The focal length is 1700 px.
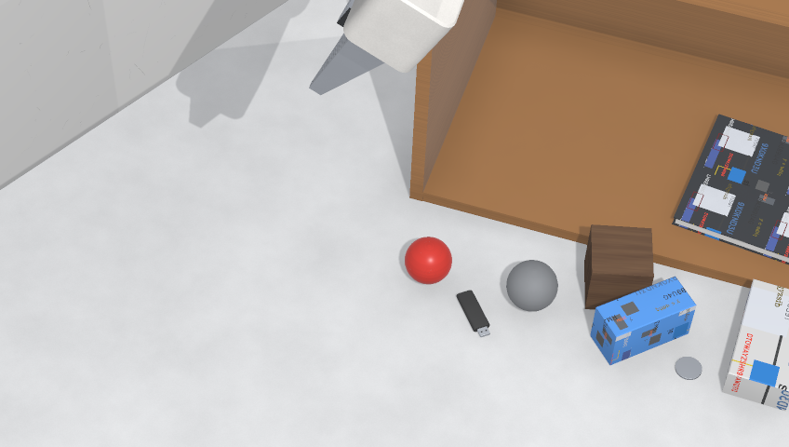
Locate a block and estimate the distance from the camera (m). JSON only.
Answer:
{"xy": [617, 263], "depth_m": 1.280}

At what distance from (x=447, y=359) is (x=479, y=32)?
1.005 ft

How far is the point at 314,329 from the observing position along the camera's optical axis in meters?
1.291

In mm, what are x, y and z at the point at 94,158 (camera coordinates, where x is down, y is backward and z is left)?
(-53, -1391, 245)

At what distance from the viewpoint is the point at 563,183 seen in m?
1.374

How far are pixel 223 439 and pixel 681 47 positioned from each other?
52.8 centimetres

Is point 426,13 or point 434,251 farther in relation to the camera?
point 434,251

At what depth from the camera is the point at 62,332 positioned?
1282mm

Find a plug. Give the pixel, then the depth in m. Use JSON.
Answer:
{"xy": [474, 312], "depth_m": 1.298}

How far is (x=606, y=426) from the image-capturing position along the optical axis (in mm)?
1243

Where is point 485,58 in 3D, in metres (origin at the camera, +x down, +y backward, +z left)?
(-0.142, -1.460, -0.078)

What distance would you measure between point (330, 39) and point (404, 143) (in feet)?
0.444

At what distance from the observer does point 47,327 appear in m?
1.285

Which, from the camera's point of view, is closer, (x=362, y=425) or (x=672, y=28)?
(x=362, y=425)

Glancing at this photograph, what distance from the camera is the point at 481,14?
141.6 centimetres

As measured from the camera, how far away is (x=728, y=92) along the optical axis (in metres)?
1.442

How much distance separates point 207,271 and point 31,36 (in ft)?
0.793

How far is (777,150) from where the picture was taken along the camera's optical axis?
1.391m

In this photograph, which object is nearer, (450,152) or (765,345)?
(765,345)
